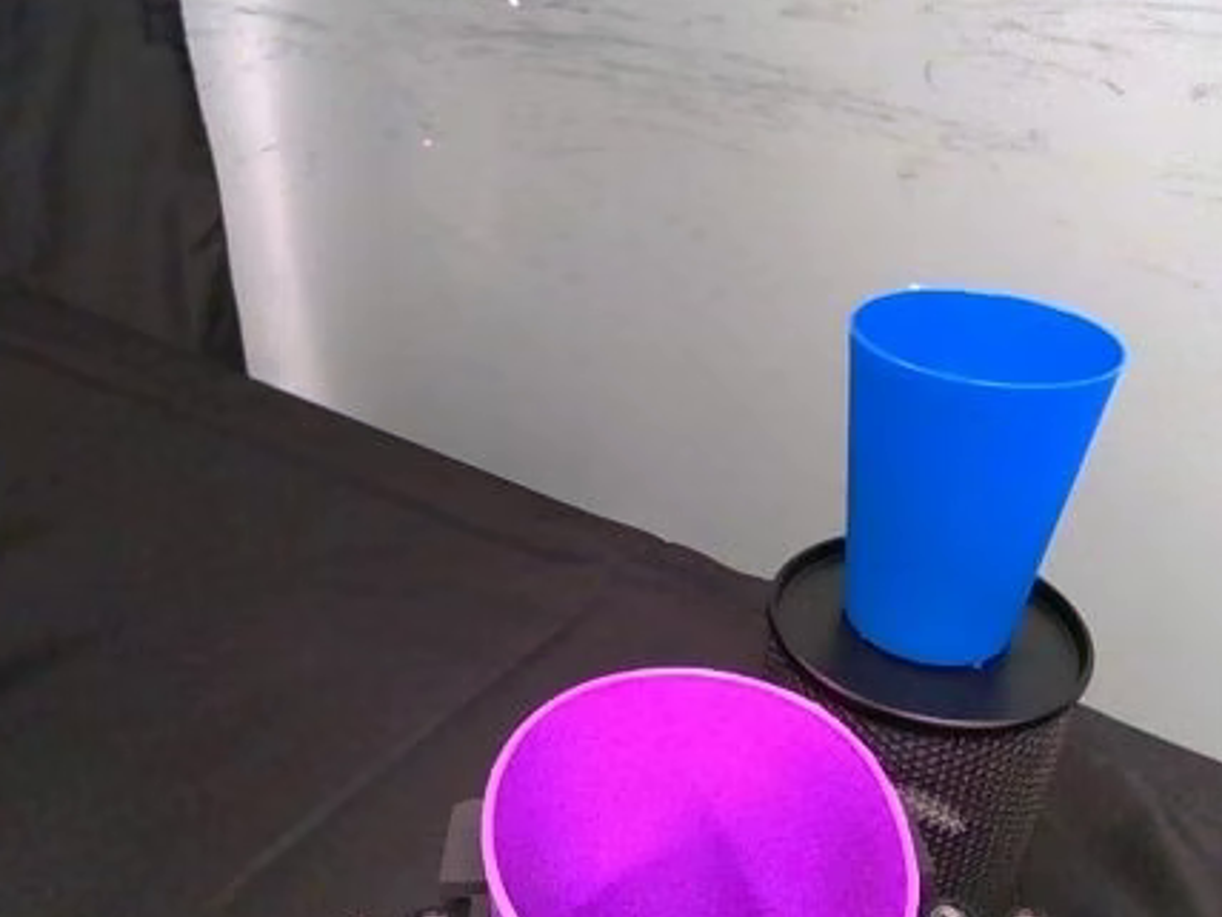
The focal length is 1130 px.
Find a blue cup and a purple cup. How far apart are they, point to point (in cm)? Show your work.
Blue cup: at (983, 392), depth ≈ 23.9 cm
Purple cup: at (698, 849), depth ≈ 16.3 cm
Offset in the image plane ≈ 9.9 cm
Depth offset = 23.9 - 16.3 = 7.6 cm
Distance = sqrt(offset in the image plane^2 + depth offset^2) = sqrt(9.9^2 + 7.6^2) = 12.5 cm
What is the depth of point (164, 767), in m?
0.374
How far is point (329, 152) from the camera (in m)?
0.941
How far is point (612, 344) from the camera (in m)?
0.857
